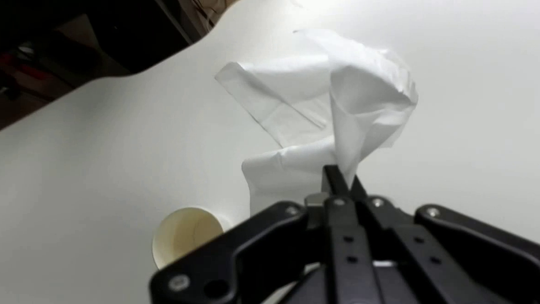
Q1. What's the depth to the smooth table at 479,123?
Options: 22.8 cm | 47.6 cm
A1. 47.6 cm

Q2. Estimate how far from the lens the surface at 222,132 is.
Options: 28.1 cm | 15.2 cm | 51.9 cm
A2. 51.9 cm

Q3. The smooth table at 479,123 and the surface at 202,130: distance?
Options: 40.6 cm | 26.5 cm
A3. 40.6 cm

Q4. What depth would a depth sensor at the camera report for the surface at 180,129?
Options: 52.7 cm | 29.9 cm
A4. 52.7 cm

Q5. please estimate depth for the surface at 220,64
Options: 84.0 cm | 207.3 cm | 53.5 cm | 132.0 cm
A5. 53.5 cm

Q6. More than 110 cm between the camera and the surface at 1,156?
Options: No | Yes
A6. No

